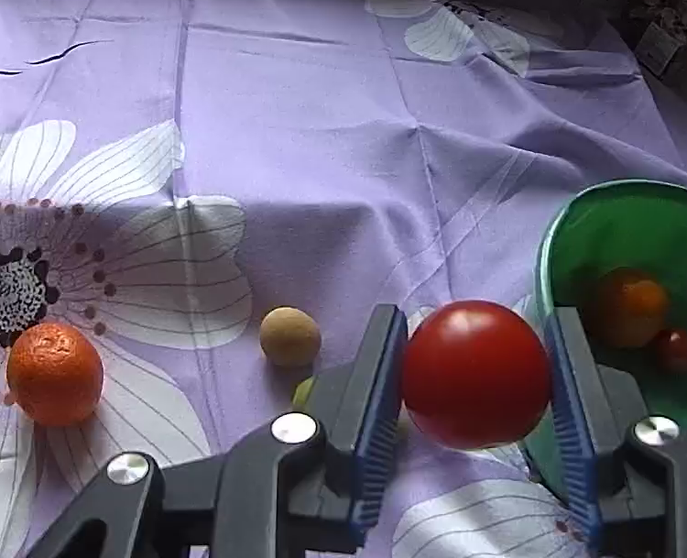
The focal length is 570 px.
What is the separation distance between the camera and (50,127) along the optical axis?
0.303 meters

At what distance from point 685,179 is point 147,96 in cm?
39.1

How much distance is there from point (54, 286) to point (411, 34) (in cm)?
36.5

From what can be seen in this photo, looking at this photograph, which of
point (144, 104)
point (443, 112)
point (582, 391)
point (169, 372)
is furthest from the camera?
point (443, 112)

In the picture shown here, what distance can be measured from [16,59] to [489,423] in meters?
0.399

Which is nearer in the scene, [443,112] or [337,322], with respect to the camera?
[337,322]

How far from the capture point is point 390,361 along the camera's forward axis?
0.347 feet

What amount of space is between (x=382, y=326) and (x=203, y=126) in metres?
0.254

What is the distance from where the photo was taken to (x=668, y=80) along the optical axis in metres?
0.534

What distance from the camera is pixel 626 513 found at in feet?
0.217

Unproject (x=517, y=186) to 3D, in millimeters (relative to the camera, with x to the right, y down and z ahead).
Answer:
(113, -60, 350)

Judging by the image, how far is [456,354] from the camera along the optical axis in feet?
0.344

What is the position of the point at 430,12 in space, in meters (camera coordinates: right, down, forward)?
(0.075, -0.250, 0.484)

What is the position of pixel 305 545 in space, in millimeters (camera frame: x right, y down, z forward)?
(-8, 40, 78)

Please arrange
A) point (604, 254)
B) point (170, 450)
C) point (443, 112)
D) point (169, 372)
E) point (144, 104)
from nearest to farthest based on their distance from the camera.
point (170, 450), point (169, 372), point (604, 254), point (144, 104), point (443, 112)

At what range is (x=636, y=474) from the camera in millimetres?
72

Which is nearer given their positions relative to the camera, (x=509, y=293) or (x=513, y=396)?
(x=513, y=396)

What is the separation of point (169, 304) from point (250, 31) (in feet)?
0.857

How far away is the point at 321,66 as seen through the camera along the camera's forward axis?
1.322ft

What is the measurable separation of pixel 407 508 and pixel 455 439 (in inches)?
4.51

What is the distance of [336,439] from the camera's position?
0.085 metres

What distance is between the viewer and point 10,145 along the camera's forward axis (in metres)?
0.281

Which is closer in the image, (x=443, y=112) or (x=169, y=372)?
(x=169, y=372)
